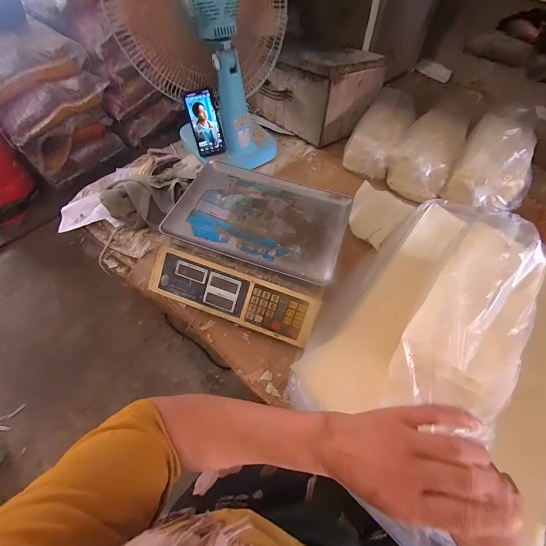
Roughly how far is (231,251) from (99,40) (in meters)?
1.319

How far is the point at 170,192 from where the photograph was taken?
69.9 centimetres

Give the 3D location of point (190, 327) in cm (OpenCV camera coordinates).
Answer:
(-16.6, 10.9, 57.8)

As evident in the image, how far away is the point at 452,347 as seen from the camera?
349mm

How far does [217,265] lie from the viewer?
0.549 m

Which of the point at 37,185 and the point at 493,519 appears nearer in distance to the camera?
the point at 493,519

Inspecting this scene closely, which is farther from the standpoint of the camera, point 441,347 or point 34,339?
point 34,339

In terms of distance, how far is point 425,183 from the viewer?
698mm

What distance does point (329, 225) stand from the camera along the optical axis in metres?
0.576

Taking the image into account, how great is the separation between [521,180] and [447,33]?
775 mm

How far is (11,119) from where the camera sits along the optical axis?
1101 millimetres

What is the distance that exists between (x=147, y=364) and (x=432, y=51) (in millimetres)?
1546

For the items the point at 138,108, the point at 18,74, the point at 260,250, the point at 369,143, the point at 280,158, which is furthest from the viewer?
the point at 138,108

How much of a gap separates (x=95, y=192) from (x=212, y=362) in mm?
626

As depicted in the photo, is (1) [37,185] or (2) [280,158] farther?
(1) [37,185]

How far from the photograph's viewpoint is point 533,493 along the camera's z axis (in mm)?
362

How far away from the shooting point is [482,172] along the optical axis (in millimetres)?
630

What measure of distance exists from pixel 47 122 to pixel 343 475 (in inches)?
61.88

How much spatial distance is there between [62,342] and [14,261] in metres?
0.435

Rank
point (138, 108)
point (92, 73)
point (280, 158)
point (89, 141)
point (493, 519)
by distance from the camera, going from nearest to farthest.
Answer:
point (493, 519)
point (280, 158)
point (92, 73)
point (89, 141)
point (138, 108)

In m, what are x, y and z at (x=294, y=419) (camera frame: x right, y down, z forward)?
(0.020, 0.135, 0.266)

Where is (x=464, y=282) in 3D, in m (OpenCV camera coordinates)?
(0.264, 0.013, 0.397)

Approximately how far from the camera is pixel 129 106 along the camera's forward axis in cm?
150.7
